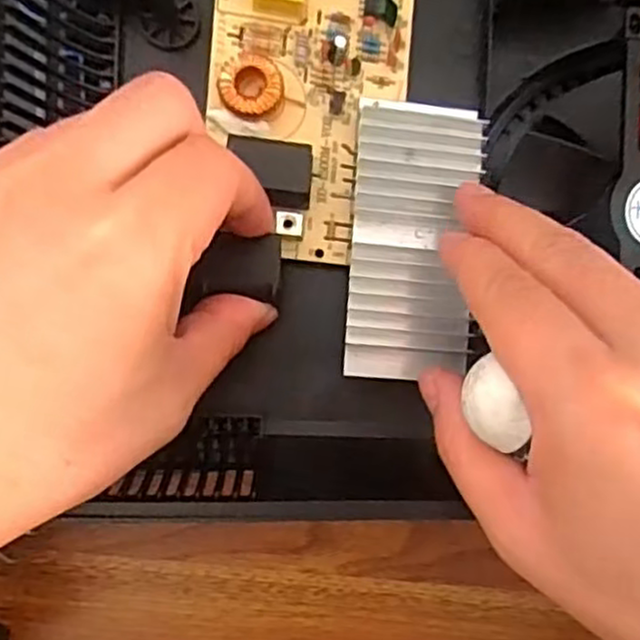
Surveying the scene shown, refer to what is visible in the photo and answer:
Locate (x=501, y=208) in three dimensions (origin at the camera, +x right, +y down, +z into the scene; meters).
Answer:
(0.057, -0.034, 0.227)

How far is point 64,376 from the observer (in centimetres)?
18.3

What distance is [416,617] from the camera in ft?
0.964

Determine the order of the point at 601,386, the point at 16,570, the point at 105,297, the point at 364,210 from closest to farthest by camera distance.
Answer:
the point at 601,386, the point at 105,297, the point at 364,210, the point at 16,570

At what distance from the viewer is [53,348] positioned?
0.181 metres

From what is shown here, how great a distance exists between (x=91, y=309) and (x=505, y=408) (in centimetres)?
10.9

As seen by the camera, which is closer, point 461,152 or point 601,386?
point 601,386

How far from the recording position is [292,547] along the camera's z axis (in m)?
0.297

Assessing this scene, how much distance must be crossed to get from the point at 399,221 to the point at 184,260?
9.5 centimetres

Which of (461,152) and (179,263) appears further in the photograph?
(461,152)

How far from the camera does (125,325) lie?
18.7 centimetres

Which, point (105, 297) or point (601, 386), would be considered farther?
point (105, 297)

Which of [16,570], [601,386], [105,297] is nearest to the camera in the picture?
[601,386]

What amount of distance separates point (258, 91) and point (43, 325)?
12.6cm

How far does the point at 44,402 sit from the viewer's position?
0.182 m

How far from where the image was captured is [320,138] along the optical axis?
276mm

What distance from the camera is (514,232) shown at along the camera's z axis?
0.217 meters

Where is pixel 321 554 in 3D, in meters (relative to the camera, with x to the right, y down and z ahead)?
(0.001, 0.099, 0.297)

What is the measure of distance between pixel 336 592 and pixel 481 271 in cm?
16.1

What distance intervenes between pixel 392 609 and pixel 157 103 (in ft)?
0.696

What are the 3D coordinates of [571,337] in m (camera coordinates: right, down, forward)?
(0.062, 0.004, 0.174)

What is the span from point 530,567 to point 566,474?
0.036m

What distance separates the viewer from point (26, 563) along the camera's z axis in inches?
11.56
